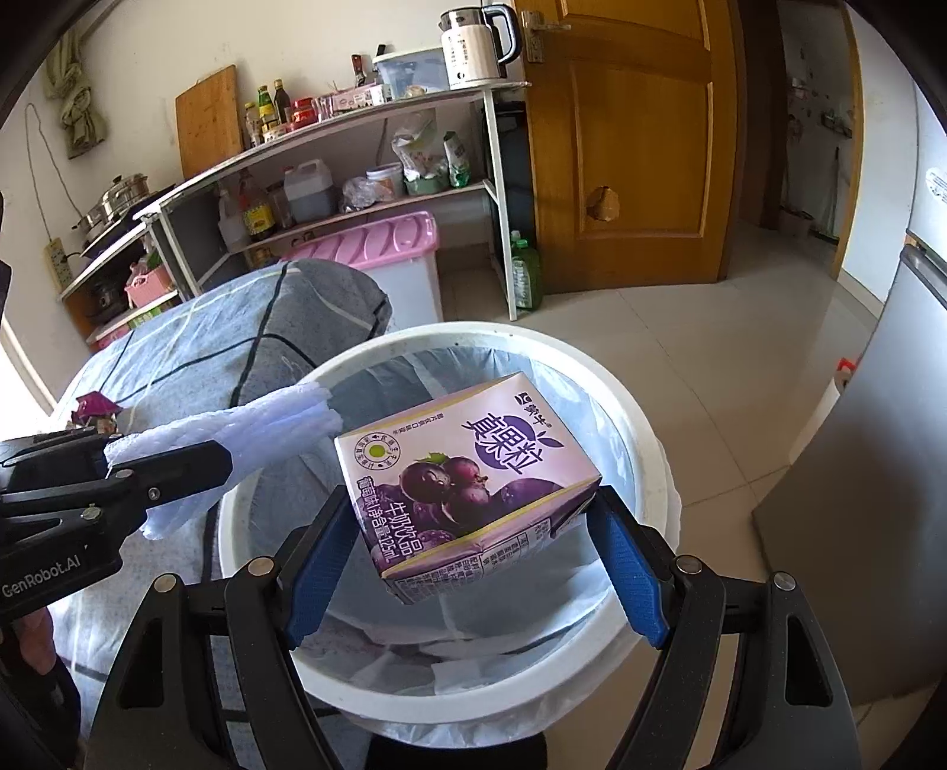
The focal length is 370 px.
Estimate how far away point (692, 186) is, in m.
0.905
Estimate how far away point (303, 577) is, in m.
0.069
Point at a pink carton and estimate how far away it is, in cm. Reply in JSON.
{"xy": [465, 482], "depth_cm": 9.9}
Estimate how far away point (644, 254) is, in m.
1.090
